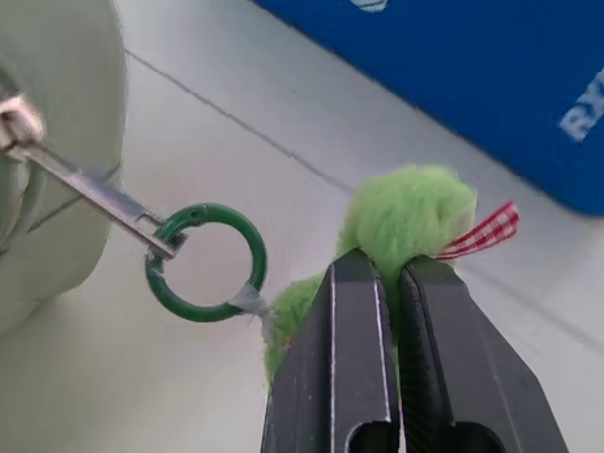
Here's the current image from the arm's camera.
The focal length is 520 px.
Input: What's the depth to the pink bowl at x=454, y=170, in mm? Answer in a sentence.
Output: I don't see a pink bowl.
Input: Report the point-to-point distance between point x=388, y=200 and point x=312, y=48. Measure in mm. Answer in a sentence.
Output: The direct distance between point x=388, y=200 and point x=312, y=48 works out to 331 mm.
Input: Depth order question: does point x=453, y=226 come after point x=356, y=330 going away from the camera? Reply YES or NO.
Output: YES
